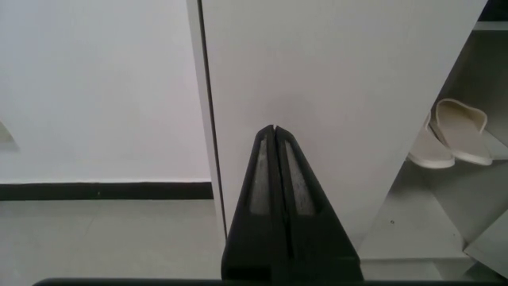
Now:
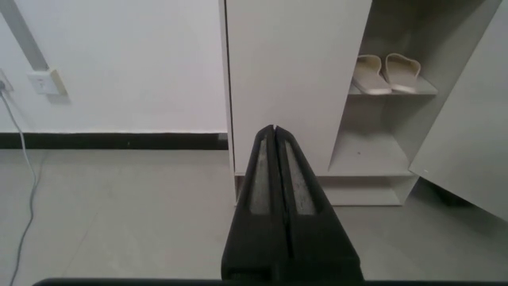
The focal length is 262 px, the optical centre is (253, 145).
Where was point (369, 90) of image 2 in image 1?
[423, 162]
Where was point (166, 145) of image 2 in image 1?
[144, 196]
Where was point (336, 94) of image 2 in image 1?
[376, 177]
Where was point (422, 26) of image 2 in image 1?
[488, 57]
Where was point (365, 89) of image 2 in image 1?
[417, 159]
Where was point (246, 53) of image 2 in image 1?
[236, 129]
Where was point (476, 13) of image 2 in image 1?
out of view
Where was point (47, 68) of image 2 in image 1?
out of view
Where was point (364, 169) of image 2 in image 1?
[402, 249]
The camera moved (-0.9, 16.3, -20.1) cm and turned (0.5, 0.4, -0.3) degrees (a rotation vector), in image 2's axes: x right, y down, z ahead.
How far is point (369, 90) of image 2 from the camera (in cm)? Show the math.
In image 1: (423, 162)
Lens distortion: small
Corrected for the turn = (423, 162) rotated by (-0.5, -0.4, 0.3) degrees = (420, 165)
Parallax in y = 165 - 90 = 75 px
Pixels from centre = 165 - 145 = 20 px
Depth = (focal length * move down - pixels from centre * move ahead) / parallax = (262 * 16.3 - 20 * (-20.1)) / 75 = (4270.6 - (-402)) / 75 = 4672.6 / 75 = 62.3 cm
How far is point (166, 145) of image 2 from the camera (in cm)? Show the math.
In image 1: (144, 196)
Lens distortion: small
Corrected for the turn = (144, 196) rotated by (-0.5, -0.4, 0.3) degrees = (141, 198)
Parallax in y = 198 - 145 = 53 px
Pixels from centre = 198 - 145 = 53 px
Depth = (focal length * move down - pixels from centre * move ahead) / parallax = (262 * 16.3 - 53 * (-20.1)) / 53 = (4270.6 - (-1065.3)) / 53 = 5335.9 / 53 = 100.7 cm
